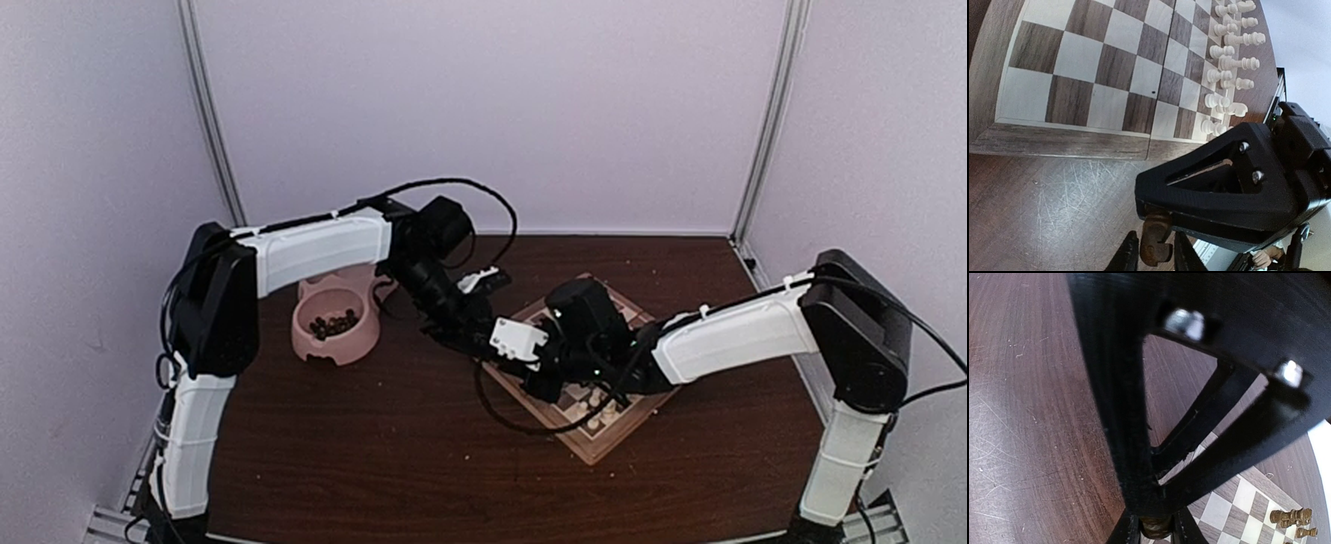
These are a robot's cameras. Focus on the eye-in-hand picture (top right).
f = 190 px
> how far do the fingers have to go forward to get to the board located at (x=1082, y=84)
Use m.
roughly 0.059 m
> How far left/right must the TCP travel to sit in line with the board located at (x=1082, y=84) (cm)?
5.0 cm to the left
